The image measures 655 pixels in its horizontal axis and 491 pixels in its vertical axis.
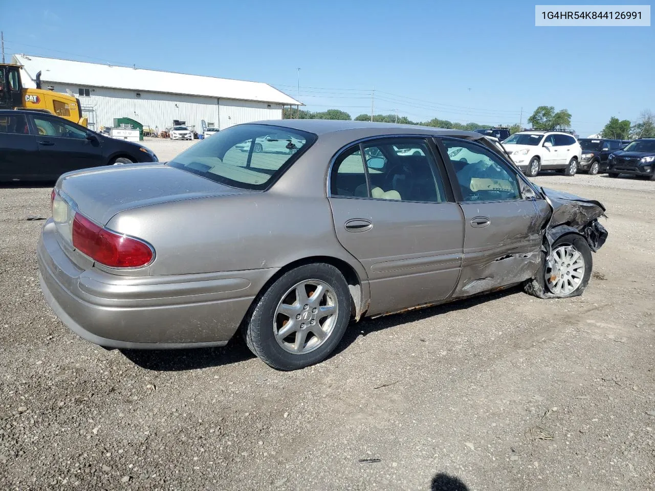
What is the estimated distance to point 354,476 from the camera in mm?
2484

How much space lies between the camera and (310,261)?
3.29 meters

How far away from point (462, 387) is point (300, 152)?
1.80 m

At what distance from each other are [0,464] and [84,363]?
0.98m

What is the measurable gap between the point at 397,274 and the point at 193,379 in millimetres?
1491

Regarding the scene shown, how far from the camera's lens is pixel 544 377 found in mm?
3549

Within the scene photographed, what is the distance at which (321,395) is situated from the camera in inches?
125

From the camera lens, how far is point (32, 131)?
10016 mm

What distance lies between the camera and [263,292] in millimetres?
3143

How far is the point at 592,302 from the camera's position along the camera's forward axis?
5.13 meters

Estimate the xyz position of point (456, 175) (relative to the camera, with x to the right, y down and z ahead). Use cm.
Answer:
(98, -54, 409)

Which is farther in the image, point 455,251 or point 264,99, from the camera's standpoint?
point 264,99

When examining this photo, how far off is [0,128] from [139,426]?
920 centimetres

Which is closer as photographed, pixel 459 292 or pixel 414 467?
pixel 414 467

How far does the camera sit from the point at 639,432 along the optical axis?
2.95 m

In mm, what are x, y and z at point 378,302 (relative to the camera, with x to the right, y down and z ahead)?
(354, 393, 3688)

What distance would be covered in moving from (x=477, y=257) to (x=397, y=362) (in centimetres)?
109

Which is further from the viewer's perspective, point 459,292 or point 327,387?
point 459,292

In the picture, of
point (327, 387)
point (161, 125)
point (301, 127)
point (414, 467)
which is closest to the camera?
point (414, 467)

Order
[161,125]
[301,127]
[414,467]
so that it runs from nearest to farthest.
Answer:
[414,467] < [301,127] < [161,125]

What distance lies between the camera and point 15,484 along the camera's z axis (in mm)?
2273

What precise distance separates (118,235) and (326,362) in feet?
5.24

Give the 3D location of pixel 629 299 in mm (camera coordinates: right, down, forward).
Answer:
(2965, 536, 5262)
